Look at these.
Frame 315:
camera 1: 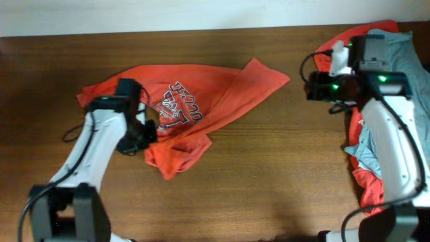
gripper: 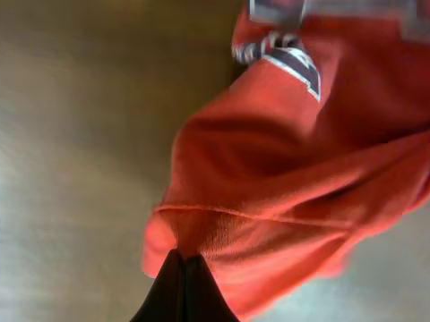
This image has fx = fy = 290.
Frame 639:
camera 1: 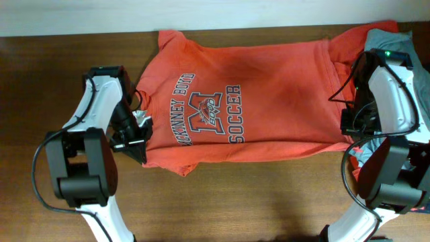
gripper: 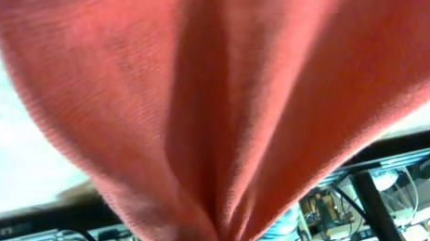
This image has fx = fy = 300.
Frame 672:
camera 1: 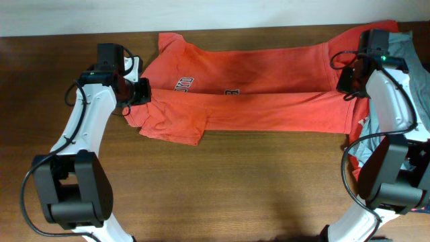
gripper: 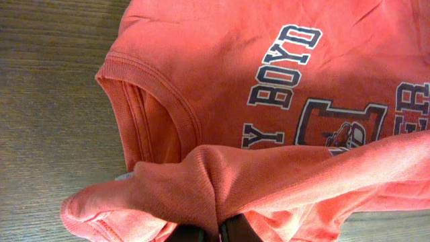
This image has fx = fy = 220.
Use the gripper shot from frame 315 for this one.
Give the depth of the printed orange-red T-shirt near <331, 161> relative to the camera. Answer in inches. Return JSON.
{"value_in": 6.7}

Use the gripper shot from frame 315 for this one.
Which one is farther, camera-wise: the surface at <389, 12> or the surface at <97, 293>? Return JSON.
{"value": "surface at <97, 293>"}

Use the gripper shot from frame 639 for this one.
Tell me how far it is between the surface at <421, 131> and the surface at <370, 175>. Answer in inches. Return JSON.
{"value_in": 3.1}

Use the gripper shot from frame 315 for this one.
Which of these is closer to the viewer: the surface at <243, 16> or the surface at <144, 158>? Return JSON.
{"value": "surface at <243, 16>"}

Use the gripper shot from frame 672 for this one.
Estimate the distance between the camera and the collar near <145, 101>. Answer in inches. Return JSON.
{"value_in": 6.9}

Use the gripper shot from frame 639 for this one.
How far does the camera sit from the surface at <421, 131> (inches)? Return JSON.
{"value_in": 13.9}

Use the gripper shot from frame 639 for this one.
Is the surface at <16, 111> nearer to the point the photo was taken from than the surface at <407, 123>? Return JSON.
{"value": true}

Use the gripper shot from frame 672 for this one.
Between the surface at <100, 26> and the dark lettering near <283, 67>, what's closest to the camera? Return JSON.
{"value": "surface at <100, 26>"}

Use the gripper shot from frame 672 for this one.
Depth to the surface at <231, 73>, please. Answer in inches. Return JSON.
{"value_in": 7.6}

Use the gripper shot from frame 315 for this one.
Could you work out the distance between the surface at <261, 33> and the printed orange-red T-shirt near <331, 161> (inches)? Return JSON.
{"value_in": 3.2}

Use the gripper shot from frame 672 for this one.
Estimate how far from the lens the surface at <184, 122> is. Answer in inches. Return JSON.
{"value_in": 7.1}

